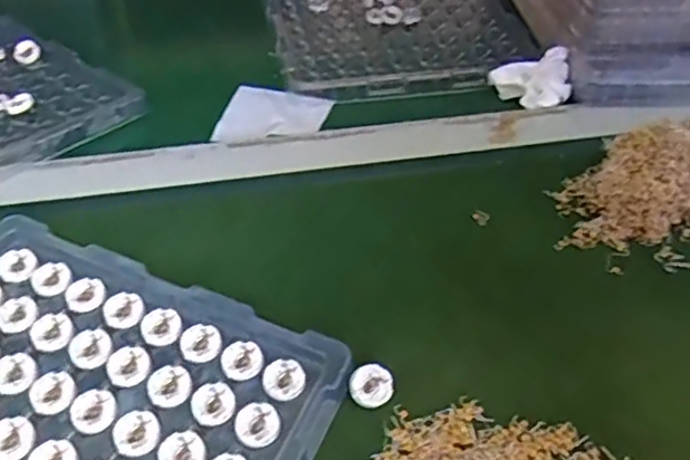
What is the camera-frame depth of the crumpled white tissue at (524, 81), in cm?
60.3
